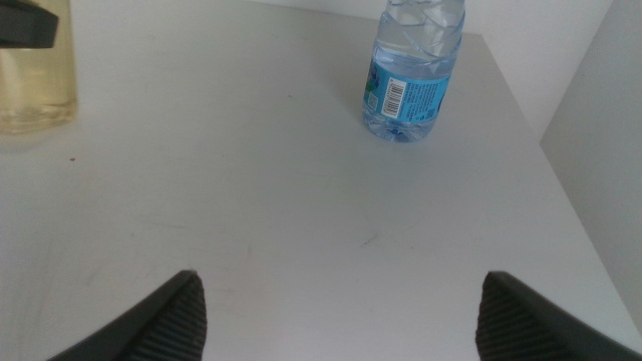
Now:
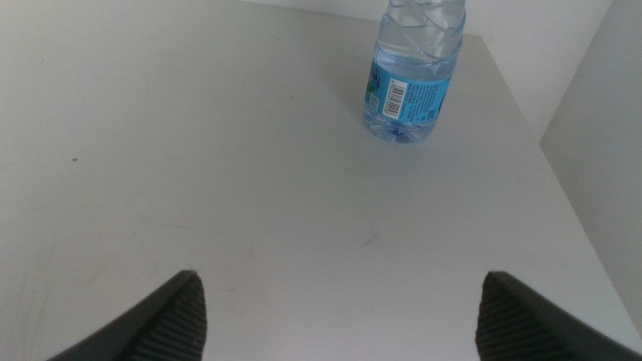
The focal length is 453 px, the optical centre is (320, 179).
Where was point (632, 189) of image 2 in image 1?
[632, 188]
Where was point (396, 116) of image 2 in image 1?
[395, 116]
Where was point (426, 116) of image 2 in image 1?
[426, 116]
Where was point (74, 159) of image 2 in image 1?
[72, 159]
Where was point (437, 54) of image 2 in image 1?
[437, 53]
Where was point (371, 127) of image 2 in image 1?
[370, 127]
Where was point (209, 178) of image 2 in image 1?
[207, 178]
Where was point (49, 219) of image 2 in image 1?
[47, 219]
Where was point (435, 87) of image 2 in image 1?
[435, 86]
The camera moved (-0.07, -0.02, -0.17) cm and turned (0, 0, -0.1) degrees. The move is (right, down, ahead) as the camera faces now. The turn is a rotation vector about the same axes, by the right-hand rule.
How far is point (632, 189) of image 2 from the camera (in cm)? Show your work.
Match in image 1: (632, 188)
Lens distortion: small
Corrected for the turn = (632, 188) rotated by (0, 0, 0.1) degrees = (632, 189)
Disparity in x = 632 − 632 = 0 px, too small to triangulate
Estimated depth ≈ 47.0 cm
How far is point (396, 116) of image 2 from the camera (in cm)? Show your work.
Match in image 1: (395, 116)
Lens distortion: small
Corrected for the turn = (395, 116) rotated by (0, 0, 0.1) degrees = (395, 116)
Disparity in x = 395 − 396 = -1 px, too small to triangulate
Estimated depth ≈ 37.4 cm
